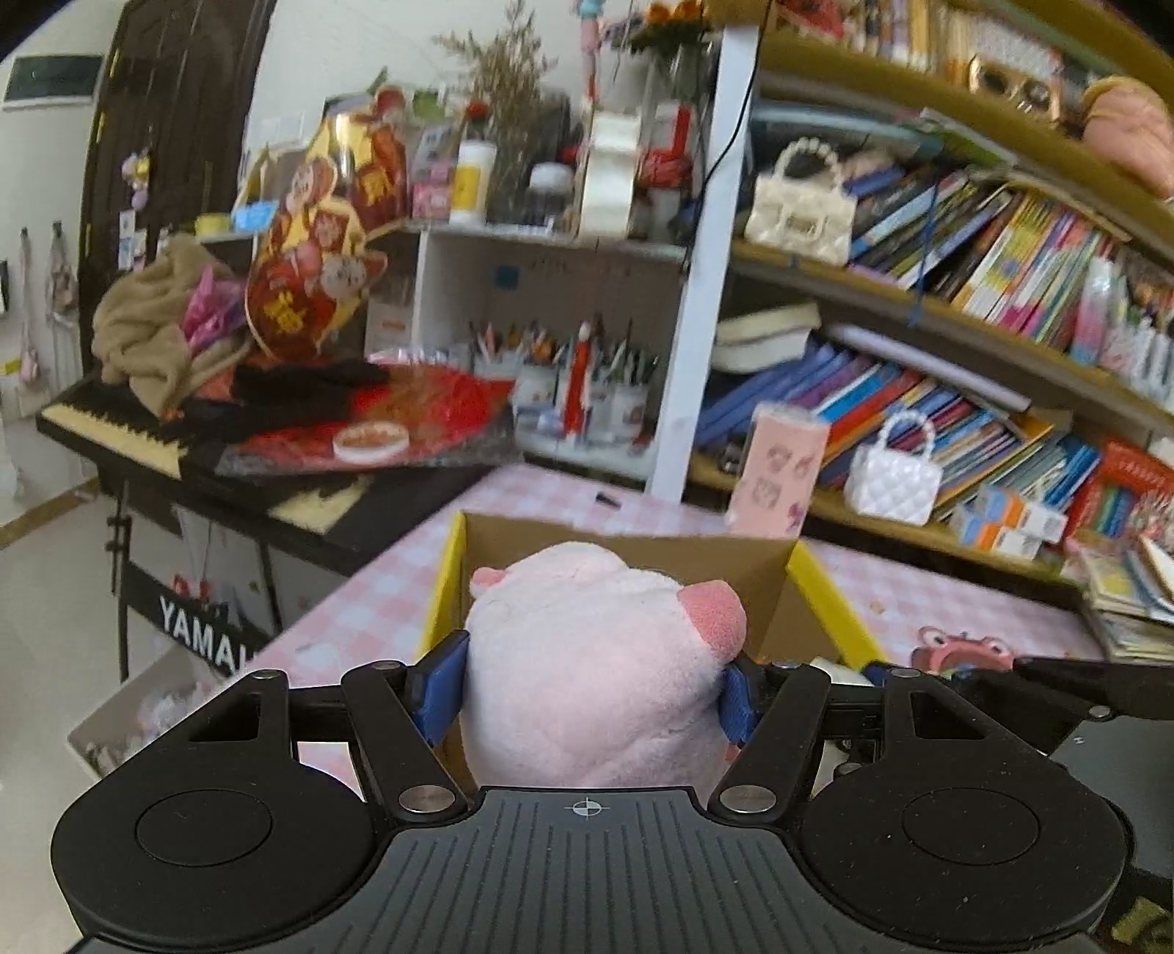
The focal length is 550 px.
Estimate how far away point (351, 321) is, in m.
0.78
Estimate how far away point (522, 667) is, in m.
0.11
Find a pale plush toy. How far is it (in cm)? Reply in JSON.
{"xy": [593, 671], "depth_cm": 10.7}
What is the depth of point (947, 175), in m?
0.48
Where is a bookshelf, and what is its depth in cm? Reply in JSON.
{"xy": [829, 282], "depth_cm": 60.0}
